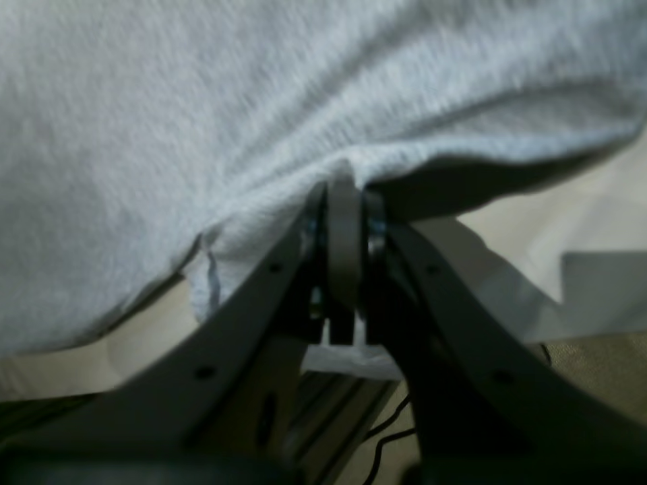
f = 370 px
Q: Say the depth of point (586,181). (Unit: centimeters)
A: 11.8
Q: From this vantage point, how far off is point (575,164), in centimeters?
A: 11.4
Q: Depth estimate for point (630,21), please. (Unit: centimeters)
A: 9.9
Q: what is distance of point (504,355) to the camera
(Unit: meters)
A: 0.059
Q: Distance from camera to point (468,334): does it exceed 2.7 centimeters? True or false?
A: true
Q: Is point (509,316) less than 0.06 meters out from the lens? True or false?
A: false
